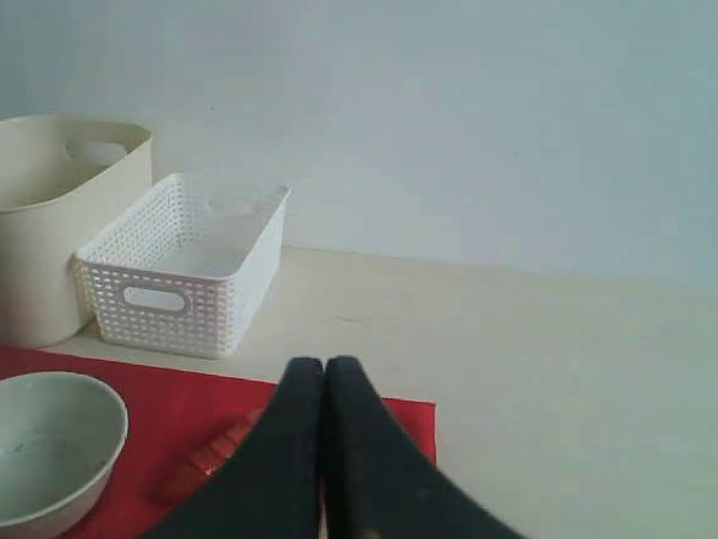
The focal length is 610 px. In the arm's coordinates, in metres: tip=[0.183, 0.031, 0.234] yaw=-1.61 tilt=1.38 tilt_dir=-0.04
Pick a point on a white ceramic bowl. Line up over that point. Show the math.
White ceramic bowl: pixel (24, 450)
Spot straight below the gripper: below the image
Offset right in the image ≈ -0.201 m
Offset up in the image ≈ 0.205 m
Image right, in the arm's axes = (cos(yaw), sin(yaw)) = (cos(-1.61), sin(-1.61)) = (-0.039, -0.999)
Image up, in the arm's axes = (-sin(yaw), cos(yaw)) = (0.999, -0.039)
Move = offset right · image right + offset up · image up = -0.201 · (-0.039, -0.999) + 0.205 · (0.999, -0.039) = (0.213, 0.193) m
Target = tip + move = (0.183, 0.031) + (0.213, 0.193) = (0.396, 0.224) m
Distance to move = √(0.213² + 0.193²) = 0.287 m
Lined up already (within 0.02 m)? 0.287 ≥ 0.02, so no
